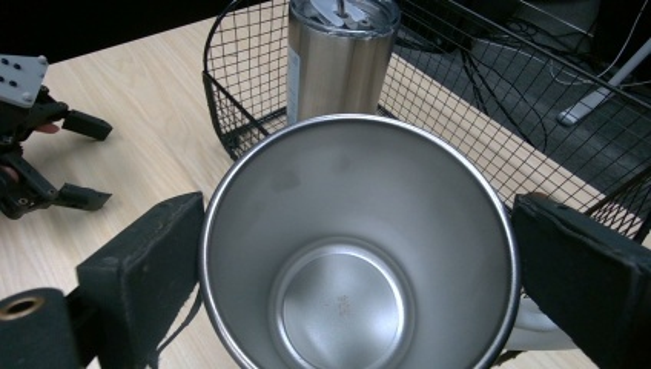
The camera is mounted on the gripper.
- The cup seen at (356,246) — depth? (in centimetres) Return JSON.
- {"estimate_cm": 12.2}
- What's the depth to the point at (126,174)? (in centimetres) Return JSON.
- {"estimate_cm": 35.5}
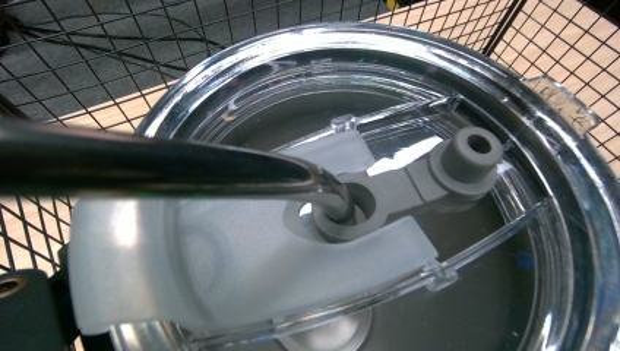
- The point at (480,32) — depth? (in centimetres) Return JSON.
- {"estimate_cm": 35.8}
- What's the depth to the point at (35,65)? (in centimetres) Return JSON.
- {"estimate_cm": 113.2}
